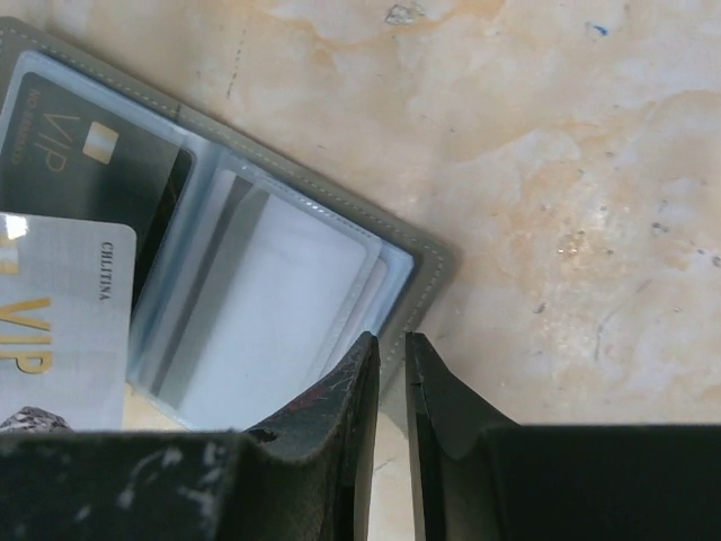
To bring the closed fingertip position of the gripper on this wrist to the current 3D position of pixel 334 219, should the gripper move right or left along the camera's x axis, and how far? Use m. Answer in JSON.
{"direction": "left", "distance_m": 0.018}

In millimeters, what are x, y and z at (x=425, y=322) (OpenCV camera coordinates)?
(22, 18, 163)

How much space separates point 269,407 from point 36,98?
12.2 centimetres

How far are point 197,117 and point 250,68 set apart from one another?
0.024 meters

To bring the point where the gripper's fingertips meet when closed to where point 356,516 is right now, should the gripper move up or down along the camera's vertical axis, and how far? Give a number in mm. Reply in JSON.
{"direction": "down", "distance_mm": 22}

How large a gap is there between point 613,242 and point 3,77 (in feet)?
0.660

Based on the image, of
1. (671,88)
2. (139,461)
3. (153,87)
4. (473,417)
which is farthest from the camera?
(153,87)

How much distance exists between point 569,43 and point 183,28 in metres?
0.121

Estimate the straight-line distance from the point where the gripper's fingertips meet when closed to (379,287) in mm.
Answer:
21

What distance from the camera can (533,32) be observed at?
0.454 ft

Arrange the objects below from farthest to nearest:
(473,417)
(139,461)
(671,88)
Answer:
1. (671,88)
2. (473,417)
3. (139,461)

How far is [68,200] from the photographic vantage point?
0.165 meters

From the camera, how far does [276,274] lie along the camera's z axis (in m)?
0.163

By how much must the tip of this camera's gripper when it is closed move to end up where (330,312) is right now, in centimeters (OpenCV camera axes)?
(-2.0, -0.7, 1.5)

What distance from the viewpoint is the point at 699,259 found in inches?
5.50

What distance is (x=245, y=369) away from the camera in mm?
173

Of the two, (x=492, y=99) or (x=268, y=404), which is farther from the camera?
(x=268, y=404)

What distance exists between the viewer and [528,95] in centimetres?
14.2

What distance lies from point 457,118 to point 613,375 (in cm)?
9.7

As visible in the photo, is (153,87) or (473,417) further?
(153,87)

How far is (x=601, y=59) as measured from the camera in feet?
0.444

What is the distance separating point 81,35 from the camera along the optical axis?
0.170m

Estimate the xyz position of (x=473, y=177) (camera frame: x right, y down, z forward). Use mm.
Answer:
(36, -29, 150)

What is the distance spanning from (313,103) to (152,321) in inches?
3.67

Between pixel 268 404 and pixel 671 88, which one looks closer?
pixel 671 88

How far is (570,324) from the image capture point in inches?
6.00

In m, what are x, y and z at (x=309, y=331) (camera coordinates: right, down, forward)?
(-0.017, 0.021, 0.165)
